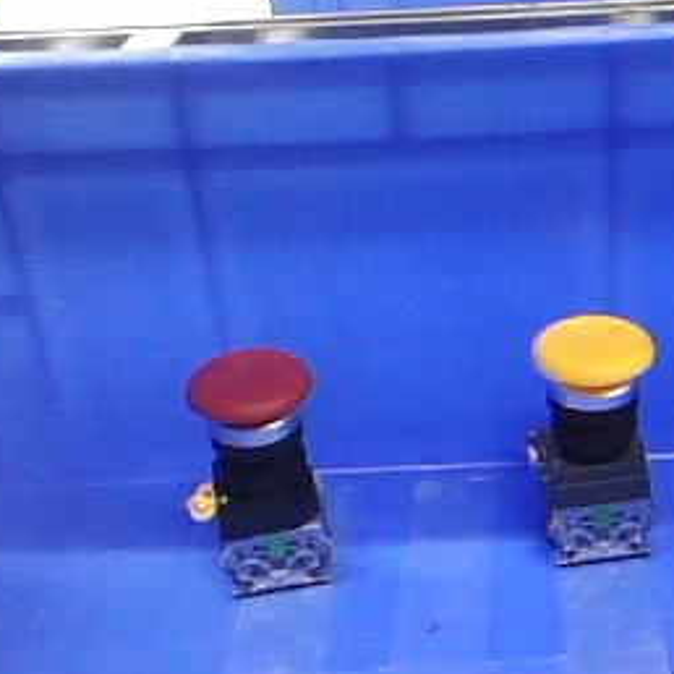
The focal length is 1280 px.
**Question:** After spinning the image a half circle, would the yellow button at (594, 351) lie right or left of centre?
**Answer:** left

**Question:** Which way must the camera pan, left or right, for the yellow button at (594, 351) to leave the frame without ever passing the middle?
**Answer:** left

